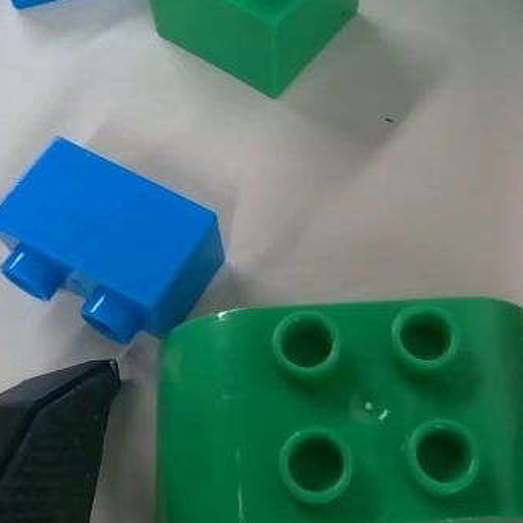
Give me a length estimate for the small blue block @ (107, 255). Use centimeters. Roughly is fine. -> 3 centimeters
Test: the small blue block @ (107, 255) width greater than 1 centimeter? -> Yep
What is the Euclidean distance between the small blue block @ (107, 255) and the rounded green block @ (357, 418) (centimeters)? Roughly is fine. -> 5 centimeters
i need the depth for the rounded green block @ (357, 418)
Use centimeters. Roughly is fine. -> 8 centimeters
